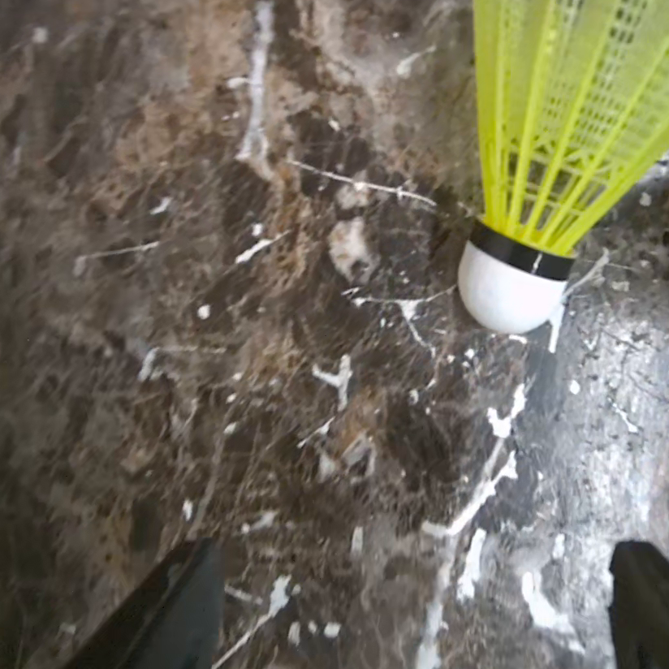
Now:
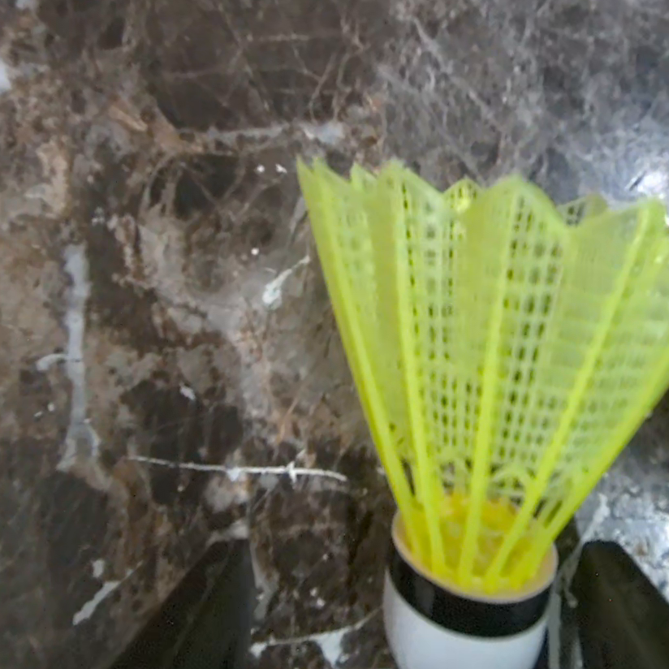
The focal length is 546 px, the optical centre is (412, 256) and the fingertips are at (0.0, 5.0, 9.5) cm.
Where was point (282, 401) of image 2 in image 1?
[399, 144]
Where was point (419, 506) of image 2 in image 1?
[511, 182]
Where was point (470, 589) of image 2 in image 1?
[530, 240]
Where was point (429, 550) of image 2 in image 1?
[509, 218]
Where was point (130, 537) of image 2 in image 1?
[282, 213]
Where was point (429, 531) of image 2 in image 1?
[513, 199]
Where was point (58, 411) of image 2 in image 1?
[240, 118]
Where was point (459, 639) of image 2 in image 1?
[516, 271]
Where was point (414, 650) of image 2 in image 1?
[481, 283]
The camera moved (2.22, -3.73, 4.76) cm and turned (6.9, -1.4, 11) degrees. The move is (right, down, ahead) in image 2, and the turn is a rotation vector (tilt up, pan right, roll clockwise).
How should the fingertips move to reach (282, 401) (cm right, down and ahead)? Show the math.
In image 1: (399, 144)
Lens distortion: small, but non-square pixels can throw off triangulation
Estimated depth: about 10.8 cm
Right of the camera: about -2.6 cm
Down from the camera: about 2.7 cm
Offset = (right, down, depth) - fingertips = (-2.6, 2.7, 10.8) - (0.0, 5.0, 9.5) = (-2.6, -2.3, 1.3) cm
Would closing now pinch that exact spot? no
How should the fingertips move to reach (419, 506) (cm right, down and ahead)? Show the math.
In image 1: (511, 182)
Lens distortion: small
Corrected for the turn = (511, 182) rotated by (-6.9, 1.4, -11) degrees = (514, 229)
Parallax in y = 229 - 506 = -277 px
Pixels from centre = 229 - 256 = -27 px
Depth = (focal length * move down - pixels from centre * move ahead) / parallax = (546 * (-3.73) - (-27) * 4.76) / (-277) = (-2036.58 - (-128.52)) / (-277) = -1908.06 / (-277) = 6.9 cm
Right of the camera: about 0.1 cm
Down from the camera: about 2.9 cm
Offset = (right, down, depth) - fingertips = (0.1, 2.9, 6.9) - (0.0, 5.0, 9.5) = (0.1, -2.1, -2.6) cm
Would closing now pinch that exact spot? no
